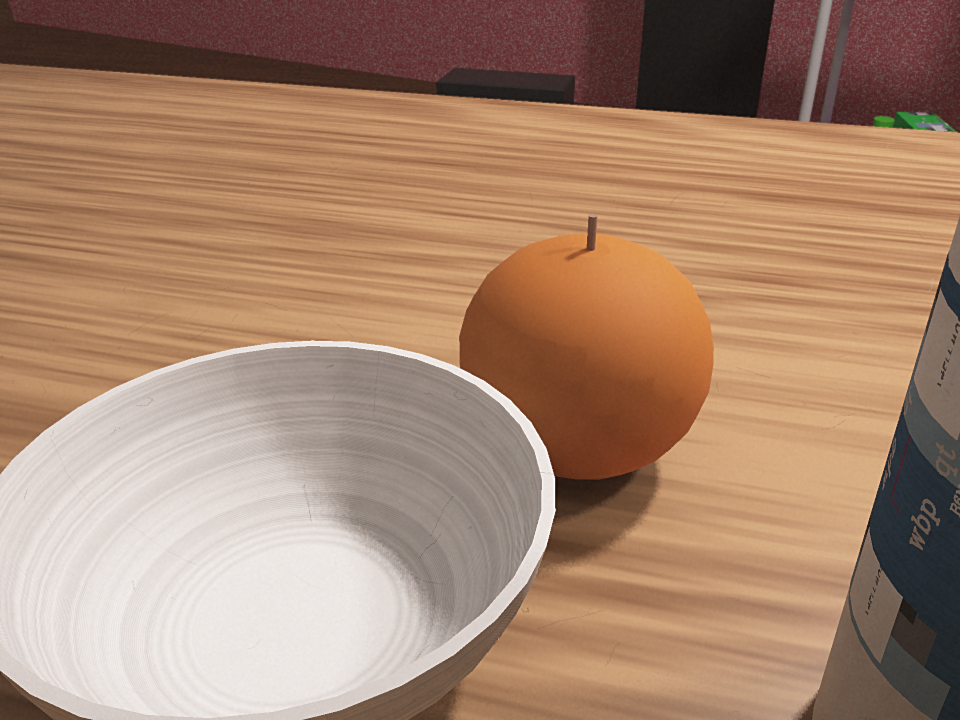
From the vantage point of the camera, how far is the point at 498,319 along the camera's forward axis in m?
0.246

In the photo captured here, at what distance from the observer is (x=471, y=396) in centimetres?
23.9

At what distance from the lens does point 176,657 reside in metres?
0.213

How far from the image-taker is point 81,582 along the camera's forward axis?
215mm

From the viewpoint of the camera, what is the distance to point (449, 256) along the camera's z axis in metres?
0.415

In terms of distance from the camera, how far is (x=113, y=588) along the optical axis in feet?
0.724

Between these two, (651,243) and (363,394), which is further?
(651,243)

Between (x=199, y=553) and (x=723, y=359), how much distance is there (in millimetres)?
200

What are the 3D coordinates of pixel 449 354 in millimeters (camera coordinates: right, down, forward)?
(-12, -2, 340)

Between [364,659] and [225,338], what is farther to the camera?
[225,338]

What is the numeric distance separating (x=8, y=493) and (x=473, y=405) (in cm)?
11.4

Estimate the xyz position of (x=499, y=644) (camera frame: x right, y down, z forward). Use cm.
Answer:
(0.5, 7.1, 22.1)

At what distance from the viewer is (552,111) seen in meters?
0.614

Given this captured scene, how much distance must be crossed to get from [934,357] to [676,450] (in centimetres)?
14.9

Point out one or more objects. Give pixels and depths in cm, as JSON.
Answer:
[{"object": "bowl", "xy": [270, 538], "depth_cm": 24.8}]

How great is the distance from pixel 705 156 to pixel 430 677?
43.7cm

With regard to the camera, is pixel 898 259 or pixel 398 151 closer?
pixel 898 259

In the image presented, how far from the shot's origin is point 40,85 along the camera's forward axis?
682 millimetres
